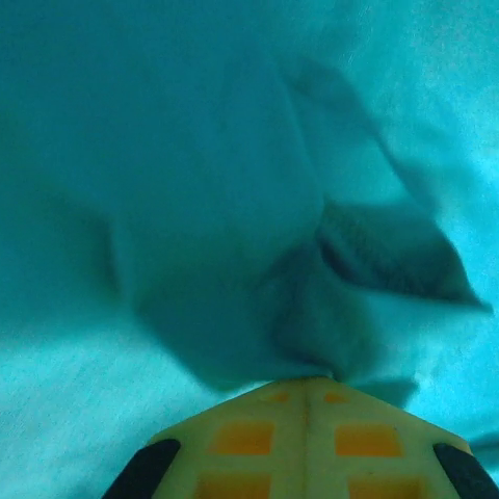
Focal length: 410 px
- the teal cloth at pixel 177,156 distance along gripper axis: 0.5 centimeters
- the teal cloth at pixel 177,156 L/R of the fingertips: left
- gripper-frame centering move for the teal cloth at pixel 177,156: 2.4 centimeters left and 5.4 centimeters up
